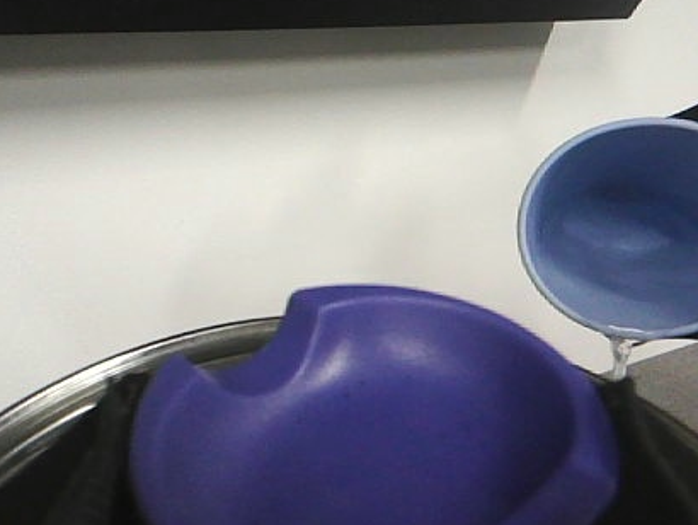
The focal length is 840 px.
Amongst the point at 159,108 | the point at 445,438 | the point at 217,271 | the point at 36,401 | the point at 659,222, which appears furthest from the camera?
the point at 217,271

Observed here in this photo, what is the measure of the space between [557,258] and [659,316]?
43 millimetres

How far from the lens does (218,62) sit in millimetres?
445

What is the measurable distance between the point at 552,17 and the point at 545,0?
17 mm

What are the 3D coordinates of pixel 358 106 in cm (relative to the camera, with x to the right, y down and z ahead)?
(0.6, -9.4, 49.8)

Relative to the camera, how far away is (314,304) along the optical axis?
0.122 meters

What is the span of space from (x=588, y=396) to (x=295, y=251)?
16.14 inches

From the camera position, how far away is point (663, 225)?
323mm

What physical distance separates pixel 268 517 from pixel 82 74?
35.6cm

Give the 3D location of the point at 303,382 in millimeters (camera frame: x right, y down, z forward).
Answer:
(-6, 16, 114)

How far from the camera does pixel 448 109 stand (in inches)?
20.95

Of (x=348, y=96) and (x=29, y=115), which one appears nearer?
(x=29, y=115)

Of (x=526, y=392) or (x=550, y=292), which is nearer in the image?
(x=526, y=392)

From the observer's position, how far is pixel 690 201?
0.313 meters

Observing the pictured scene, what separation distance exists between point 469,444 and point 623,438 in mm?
21

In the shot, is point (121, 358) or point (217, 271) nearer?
point (121, 358)

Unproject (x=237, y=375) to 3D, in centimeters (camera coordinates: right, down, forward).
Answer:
(-1.5, 1.5, 11.6)

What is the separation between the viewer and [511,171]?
1.892 feet

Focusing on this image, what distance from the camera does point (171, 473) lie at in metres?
0.099

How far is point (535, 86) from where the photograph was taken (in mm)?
561

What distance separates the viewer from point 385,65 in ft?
1.635

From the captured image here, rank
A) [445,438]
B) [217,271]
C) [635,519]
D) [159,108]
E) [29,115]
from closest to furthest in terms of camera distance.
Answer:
[635,519] < [445,438] < [29,115] < [159,108] < [217,271]
